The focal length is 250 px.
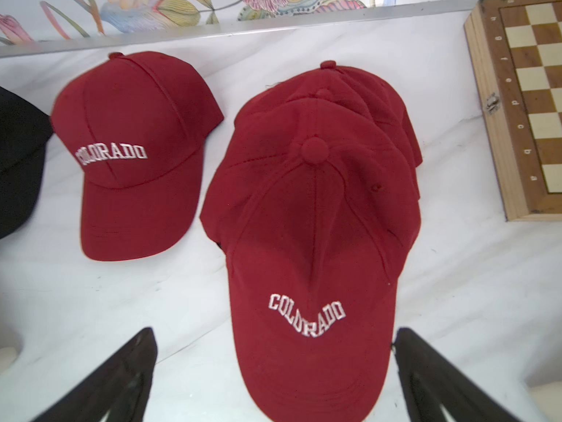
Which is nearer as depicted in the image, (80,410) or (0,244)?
(80,410)

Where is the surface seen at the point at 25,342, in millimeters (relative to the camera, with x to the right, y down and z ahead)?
(-303, 145, 285)

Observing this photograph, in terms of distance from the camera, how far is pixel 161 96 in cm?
24.5

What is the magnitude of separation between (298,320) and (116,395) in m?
0.131

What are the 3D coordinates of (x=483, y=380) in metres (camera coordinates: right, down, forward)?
(0.185, 0.145, 0.233)

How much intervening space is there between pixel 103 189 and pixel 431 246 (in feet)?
1.212

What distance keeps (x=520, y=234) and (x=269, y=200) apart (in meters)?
0.268

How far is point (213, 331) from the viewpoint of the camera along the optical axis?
26.5cm

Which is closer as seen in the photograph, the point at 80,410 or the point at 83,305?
the point at 80,410

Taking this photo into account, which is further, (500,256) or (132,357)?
(500,256)

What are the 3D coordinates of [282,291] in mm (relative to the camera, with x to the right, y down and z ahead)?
(1, 55, 183)

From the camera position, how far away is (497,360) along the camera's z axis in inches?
9.25

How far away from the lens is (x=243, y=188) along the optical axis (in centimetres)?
18.8

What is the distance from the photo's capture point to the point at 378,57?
0.317m

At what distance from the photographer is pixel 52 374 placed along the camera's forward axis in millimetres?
274

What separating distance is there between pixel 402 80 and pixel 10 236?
0.545 meters

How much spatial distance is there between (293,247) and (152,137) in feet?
0.635

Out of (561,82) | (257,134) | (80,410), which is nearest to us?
(80,410)

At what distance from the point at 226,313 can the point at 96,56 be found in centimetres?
41.9

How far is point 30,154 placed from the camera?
1.075 feet

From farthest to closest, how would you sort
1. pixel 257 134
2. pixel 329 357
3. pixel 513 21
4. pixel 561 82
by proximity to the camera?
pixel 513 21
pixel 561 82
pixel 329 357
pixel 257 134

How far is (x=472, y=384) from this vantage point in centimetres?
6.8

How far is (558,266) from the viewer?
245 millimetres
